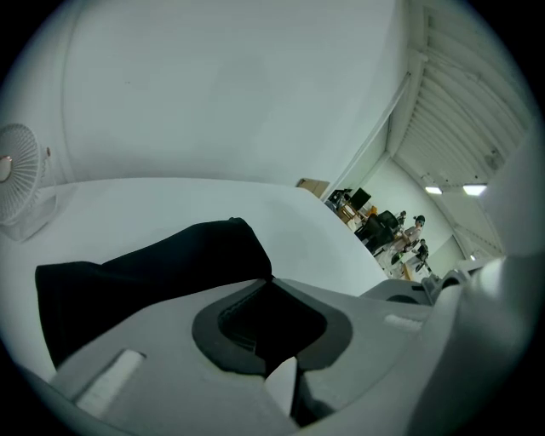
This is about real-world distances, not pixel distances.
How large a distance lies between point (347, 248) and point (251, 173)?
19.54 inches

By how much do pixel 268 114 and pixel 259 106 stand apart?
0.051 meters

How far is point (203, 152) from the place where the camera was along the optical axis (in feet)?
1.194

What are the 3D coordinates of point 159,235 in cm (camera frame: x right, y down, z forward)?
(-18.2, 3.3, 17.4)

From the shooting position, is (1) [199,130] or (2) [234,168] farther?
(2) [234,168]

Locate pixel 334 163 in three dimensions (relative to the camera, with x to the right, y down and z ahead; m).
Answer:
(0.575, -0.462, 1.031)

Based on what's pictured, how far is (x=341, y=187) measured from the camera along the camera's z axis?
273.0cm

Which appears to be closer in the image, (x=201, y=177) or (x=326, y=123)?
(x=201, y=177)

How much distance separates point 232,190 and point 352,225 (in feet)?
9.313

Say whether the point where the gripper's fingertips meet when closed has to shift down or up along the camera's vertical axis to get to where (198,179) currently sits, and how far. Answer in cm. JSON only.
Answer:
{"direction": "up", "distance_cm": 15.4}

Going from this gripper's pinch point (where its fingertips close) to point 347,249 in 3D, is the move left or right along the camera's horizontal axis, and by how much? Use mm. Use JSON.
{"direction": "right", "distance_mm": 256}

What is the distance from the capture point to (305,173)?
861 millimetres

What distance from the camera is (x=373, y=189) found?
3.437m

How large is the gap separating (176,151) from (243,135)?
0.227 metres

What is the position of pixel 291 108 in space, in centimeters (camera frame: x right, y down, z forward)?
(8.7, -42.3, 41.8)

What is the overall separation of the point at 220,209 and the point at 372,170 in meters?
4.787

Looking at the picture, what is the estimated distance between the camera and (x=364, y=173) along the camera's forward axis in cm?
310.1

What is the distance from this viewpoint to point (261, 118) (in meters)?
0.390

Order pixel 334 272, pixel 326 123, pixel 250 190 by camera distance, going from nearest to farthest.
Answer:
1. pixel 334 272
2. pixel 250 190
3. pixel 326 123

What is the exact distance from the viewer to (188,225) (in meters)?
0.215

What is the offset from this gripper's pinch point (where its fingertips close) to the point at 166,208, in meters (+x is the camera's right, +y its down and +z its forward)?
(-0.211, -0.068, 0.105)

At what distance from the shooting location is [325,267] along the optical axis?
0.287 m

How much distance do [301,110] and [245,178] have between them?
0.390 metres

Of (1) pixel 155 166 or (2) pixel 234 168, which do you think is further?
(2) pixel 234 168

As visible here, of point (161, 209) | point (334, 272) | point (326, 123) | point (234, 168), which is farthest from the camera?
point (326, 123)

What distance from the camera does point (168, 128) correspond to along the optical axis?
245 mm

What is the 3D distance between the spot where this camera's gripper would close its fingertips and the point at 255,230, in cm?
17.7
